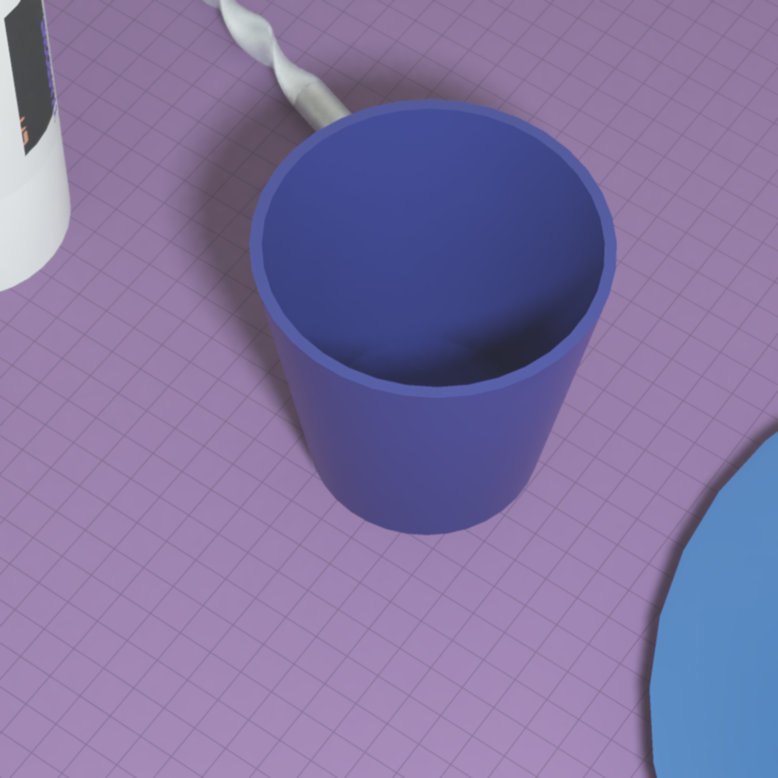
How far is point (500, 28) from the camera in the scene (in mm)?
838

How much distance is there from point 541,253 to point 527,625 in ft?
0.318

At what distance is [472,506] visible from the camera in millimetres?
729

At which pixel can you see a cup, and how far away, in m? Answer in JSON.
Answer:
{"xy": [430, 299], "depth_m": 0.759}

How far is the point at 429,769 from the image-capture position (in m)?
0.705

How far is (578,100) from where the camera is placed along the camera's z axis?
2.700ft

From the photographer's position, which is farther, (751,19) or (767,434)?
(751,19)

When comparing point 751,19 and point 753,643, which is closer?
point 753,643

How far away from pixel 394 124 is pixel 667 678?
15.6 cm

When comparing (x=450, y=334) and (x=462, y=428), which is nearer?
(x=462, y=428)

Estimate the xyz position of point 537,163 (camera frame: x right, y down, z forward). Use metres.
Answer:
(0.038, -0.057, 0.708)

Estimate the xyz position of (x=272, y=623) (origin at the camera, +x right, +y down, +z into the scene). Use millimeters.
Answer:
(-30, 61, 727)

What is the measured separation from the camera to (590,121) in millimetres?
819

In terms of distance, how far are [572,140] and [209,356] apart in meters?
0.129

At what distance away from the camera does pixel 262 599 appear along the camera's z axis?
73.1 centimetres

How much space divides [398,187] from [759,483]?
12.2 centimetres

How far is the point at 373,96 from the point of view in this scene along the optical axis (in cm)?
82.3

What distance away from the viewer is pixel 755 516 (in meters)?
0.726
